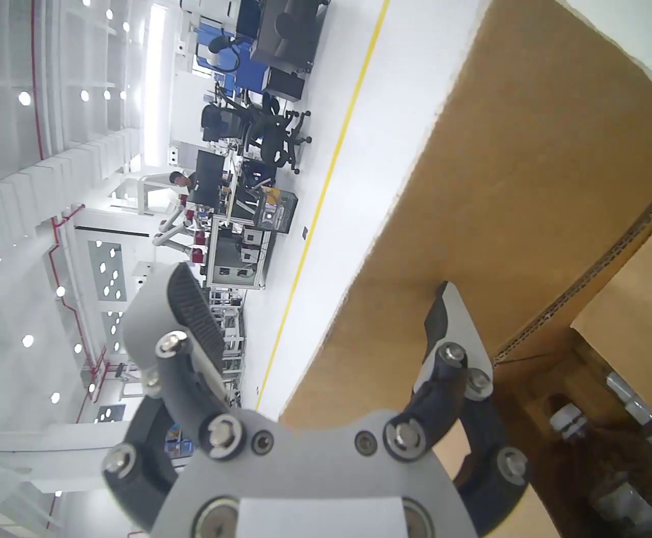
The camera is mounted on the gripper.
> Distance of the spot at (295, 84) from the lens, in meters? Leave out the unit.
3.036
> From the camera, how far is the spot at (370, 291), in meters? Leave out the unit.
0.119
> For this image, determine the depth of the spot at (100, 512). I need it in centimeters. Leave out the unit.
433.0
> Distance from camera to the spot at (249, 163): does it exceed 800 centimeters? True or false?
false
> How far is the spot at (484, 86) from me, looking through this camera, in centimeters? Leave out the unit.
7.2
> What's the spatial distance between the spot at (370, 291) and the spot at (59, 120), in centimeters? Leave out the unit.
655.4
